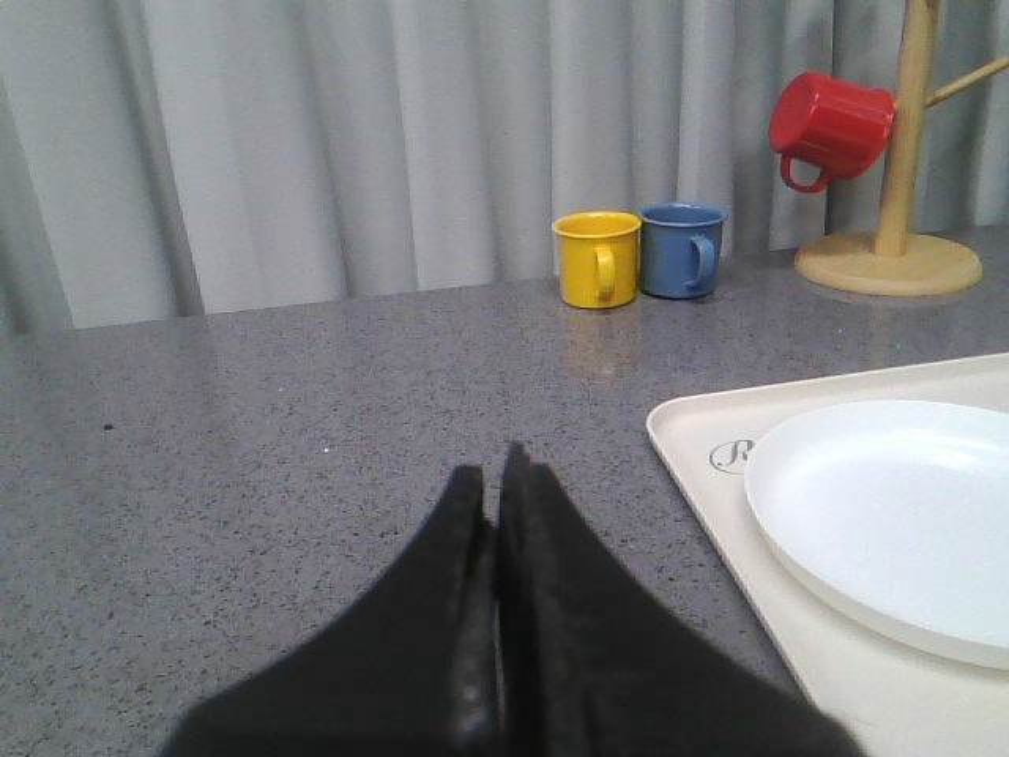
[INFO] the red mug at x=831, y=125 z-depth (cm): 61.4
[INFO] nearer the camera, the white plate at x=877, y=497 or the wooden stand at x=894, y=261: white plate
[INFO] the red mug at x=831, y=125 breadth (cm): 9.4
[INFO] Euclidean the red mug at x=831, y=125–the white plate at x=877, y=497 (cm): 33.9
